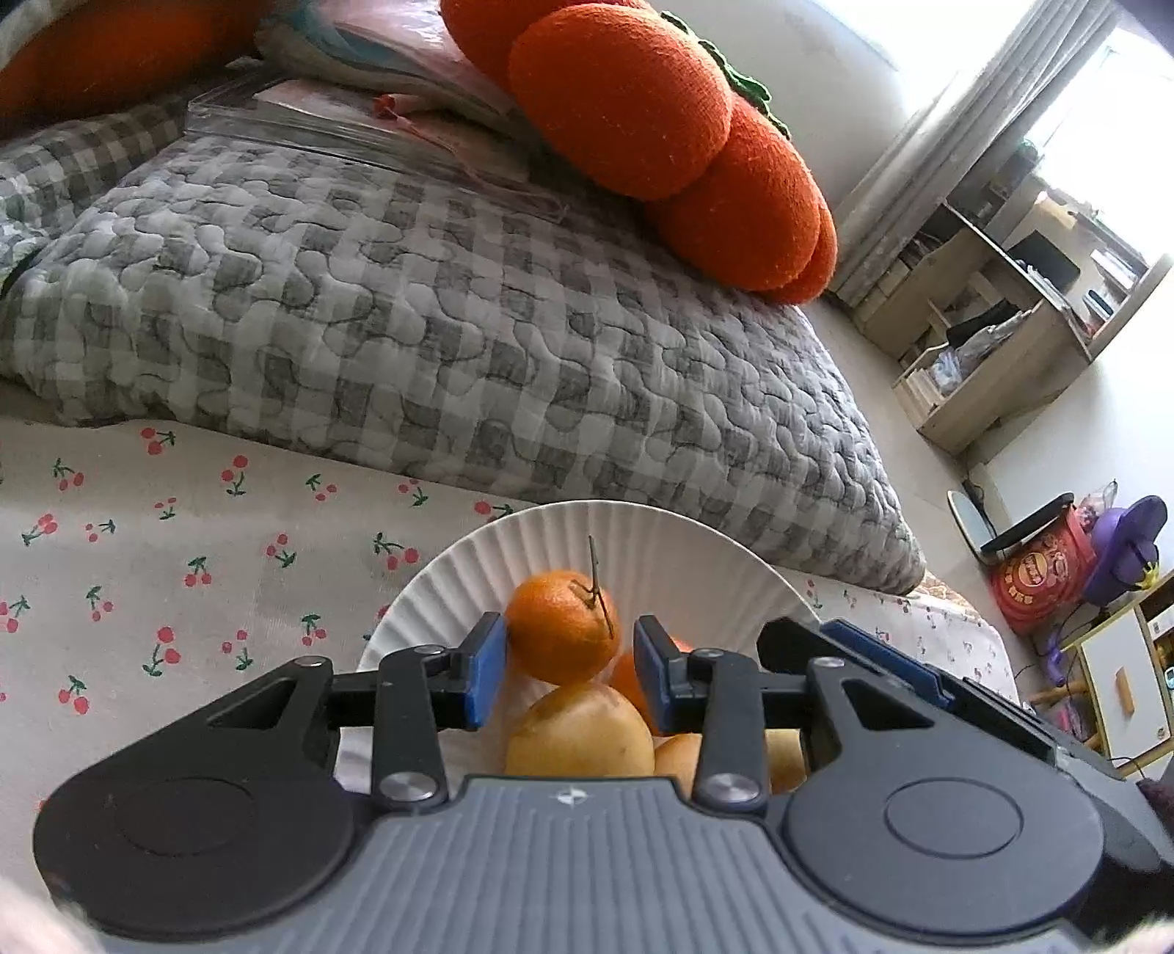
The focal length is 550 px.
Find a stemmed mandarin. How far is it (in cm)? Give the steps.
Pixel: (562, 624)
Opposite edges: (545, 573), (578, 681)
Span in pixels = √((578 − 545)² + (681 − 573)²) = 113 px
Physical span ≈ 3.3 cm
Distance from the camera = focal length × physical span ÷ span in pixels = 550 × 3.3 ÷ 113 = 16.1 cm
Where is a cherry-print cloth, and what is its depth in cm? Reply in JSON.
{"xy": [184, 558], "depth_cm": 16.6}
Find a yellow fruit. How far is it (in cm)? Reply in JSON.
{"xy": [580, 731], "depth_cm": 15.3}
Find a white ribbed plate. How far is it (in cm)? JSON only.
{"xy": [661, 544], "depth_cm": 22.2}
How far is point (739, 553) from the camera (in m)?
0.231
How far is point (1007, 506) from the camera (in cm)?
145.0
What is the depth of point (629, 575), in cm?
21.5
